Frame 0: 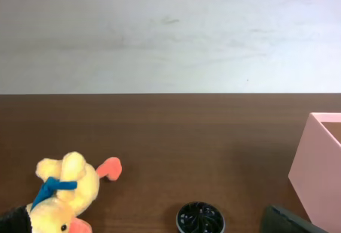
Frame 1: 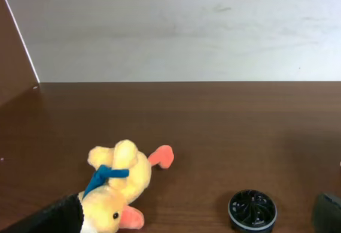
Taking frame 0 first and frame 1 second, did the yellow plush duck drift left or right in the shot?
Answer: right
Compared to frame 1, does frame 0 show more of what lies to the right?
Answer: yes
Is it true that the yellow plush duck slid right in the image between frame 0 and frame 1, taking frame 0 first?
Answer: yes
